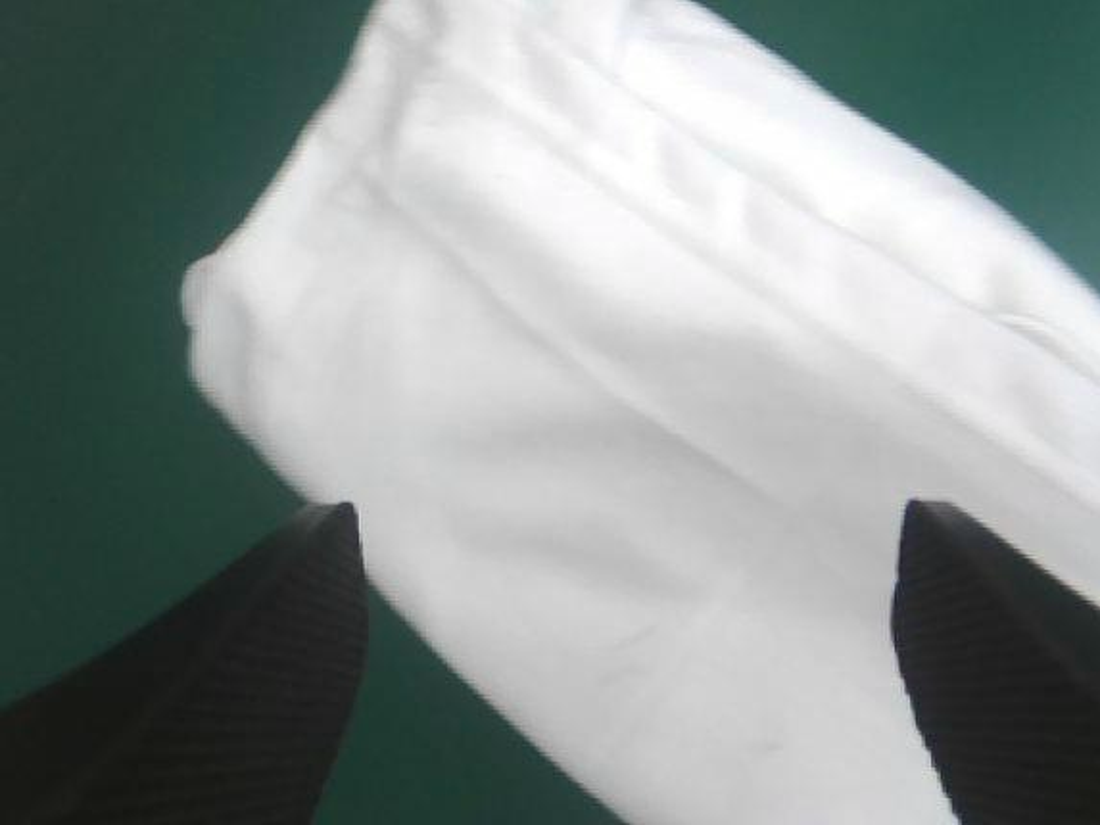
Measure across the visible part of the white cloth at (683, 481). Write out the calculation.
Real span ≈ 18.2 cm
Edge pixels: (505, 713), (930, 163)
Span in the image = √((930 - 505)² + (713 - 163)²) = 695 px
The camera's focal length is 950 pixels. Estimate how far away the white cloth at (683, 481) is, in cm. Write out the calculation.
Distance from the camera = focal length × real span / span in the image = 950 × 18.2 / 695 = 24.9 cm
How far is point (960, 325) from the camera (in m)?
0.228
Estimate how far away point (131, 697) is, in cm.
7.6
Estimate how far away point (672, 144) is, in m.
0.262
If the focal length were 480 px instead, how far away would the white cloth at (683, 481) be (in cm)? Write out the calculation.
Distance from the camera = focal length × real span / span in the image = 480 × 18.2 / 695 = 12.6 cm
